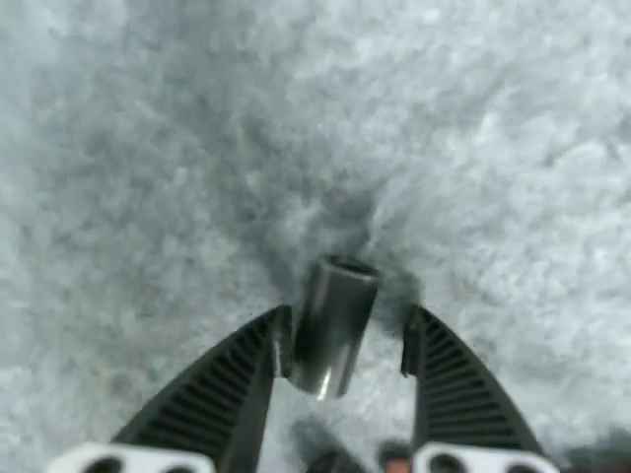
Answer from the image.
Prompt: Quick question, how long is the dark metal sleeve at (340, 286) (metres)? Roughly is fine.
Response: It's 0.04 metres long.

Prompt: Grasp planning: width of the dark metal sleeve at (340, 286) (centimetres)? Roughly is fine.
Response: Roughly 2 centimetres.

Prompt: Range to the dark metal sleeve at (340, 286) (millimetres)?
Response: Looks like 117 millimetres.

